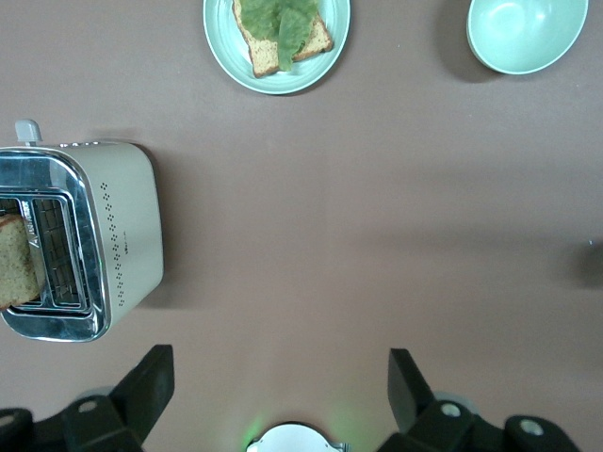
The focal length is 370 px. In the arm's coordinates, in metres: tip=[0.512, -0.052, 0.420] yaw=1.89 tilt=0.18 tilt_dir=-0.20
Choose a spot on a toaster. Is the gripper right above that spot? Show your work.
Toaster: at (85, 197)
Spot straight below the gripper: (321, 204)
Offset right in the image: about -0.265 m
Offset up in the image: about 0.042 m
Image right, in the arm's axes = (cos(yaw), sin(yaw)) = (cos(1.89), sin(1.89)) = (-0.314, 0.949)
Image up, in the arm's axes = (-sin(yaw), cos(yaw)) = (-0.949, -0.314)
Move = offset right * image right + offset up * image up = -0.265 * (-0.314, 0.949) + 0.042 * (-0.949, -0.314) = (0.043, -0.265) m
New position = tip + move = (0.512, -0.052) + (0.043, -0.265) = (0.555, -0.317) m
Length of the move = sqrt(0.043^2 + (-0.265)^2) = 0.268 m
Lined up (within 0.02 m)? 0.268 >= 0.02, so no
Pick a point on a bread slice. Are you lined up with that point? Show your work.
Bread slice: at (20, 289)
Spot straight below the gripper: (321, 204)
Offset right in the image: about -0.366 m
Offset up in the image: about -0.072 m
Image right, in the arm's axes = (cos(yaw), sin(yaw)) = (cos(1.89), sin(1.89)) = (-0.314, 0.949)
Image up, in the arm's axes = (-sin(yaw), cos(yaw)) = (-0.949, -0.314)
Move = offset right * image right + offset up * image up = -0.366 * (-0.314, 0.949) + (-0.072) * (-0.949, -0.314) = (0.183, -0.325) m
New position = tip + move = (0.512, -0.052) + (0.183, -0.325) = (0.695, -0.377) m
Length of the move = sqrt(0.183^2 + (-0.325)^2) = 0.373 m
Lined up (within 0.02 m)? 0.373 >= 0.02, so no
